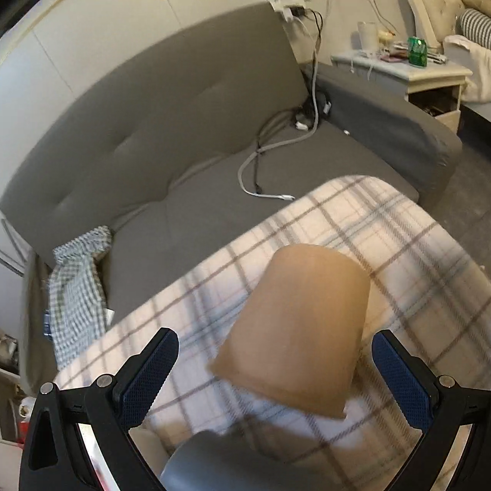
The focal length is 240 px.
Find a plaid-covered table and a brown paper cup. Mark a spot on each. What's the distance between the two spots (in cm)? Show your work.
Plaid-covered table: at (418, 270), depth ≈ 17.9 cm
Brown paper cup: at (299, 327), depth ≈ 10.7 cm
Difference in the image plane ≈ 11.6 cm
Depth difference = 17.9 - 10.7 = 7.2 cm
Distance = √(difference in the image plane² + depth difference²) = √(11.6² + 7.2²) = 13.7 cm
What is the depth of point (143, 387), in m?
0.070
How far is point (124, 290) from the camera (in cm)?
53.5
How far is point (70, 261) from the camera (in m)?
0.581
